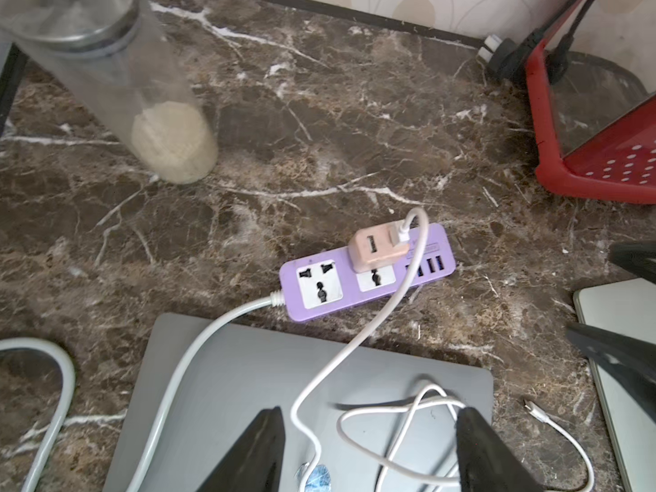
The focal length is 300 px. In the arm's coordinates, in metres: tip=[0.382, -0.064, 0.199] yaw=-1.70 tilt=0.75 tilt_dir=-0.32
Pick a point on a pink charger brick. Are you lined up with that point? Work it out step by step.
Pink charger brick: pixel (376, 248)
Where the gripper would land, going straight down: (331, 371)
Offset right in the picture ~ 0.027 m
Offset up in the picture ~ 0.087 m
Picture right, in the arm's axes = (cos(yaw), sin(yaw)) = (cos(-1.70), sin(-1.70)) = (-0.129, -0.992)
Picture up, in the arm's axes = (-sin(yaw), cos(yaw)) = (0.992, -0.129)
Move = offset right * picture right + offset up * picture up = 0.027 * (-0.129, -0.992) + 0.087 * (0.992, -0.129) = (0.083, -0.038) m
New position = tip + move = (0.382, -0.064) + (0.083, -0.038) = (0.465, -0.102) m
Distance to move = sqrt(0.083**2 + (-0.038)**2) = 0.091 m
Lined up (within 0.02 m)? 0.091 >= 0.02, so no
